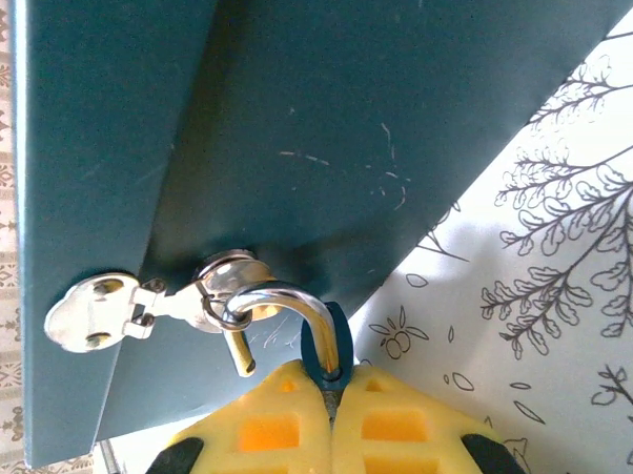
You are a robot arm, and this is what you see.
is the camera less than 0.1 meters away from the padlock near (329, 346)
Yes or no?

yes

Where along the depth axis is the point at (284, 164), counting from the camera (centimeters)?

6.4 centimeters

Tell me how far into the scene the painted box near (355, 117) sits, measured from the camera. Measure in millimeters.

61 millimeters

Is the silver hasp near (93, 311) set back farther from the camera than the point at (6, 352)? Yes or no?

no

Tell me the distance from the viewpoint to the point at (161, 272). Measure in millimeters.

71 millimeters

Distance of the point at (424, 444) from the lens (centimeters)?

6.2 centimeters

